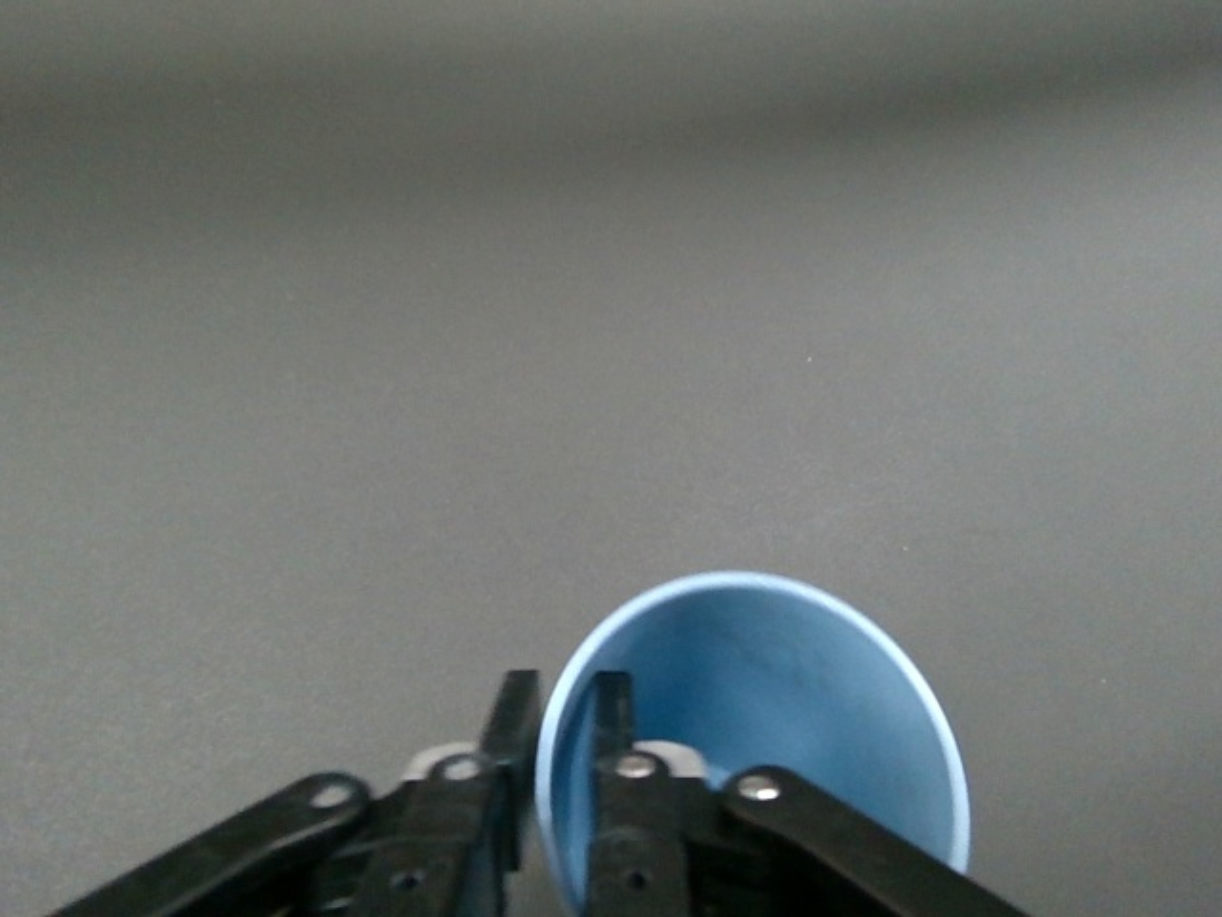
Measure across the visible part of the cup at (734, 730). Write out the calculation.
Physical size ≈ 8.3 cm
Endpoints: (539, 747), (942, 712)
Apparent size = √((942 − 539)² + (747 − 712)²) = 405 px
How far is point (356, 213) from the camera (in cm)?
31.3
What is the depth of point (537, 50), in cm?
37.7
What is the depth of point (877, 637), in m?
0.16
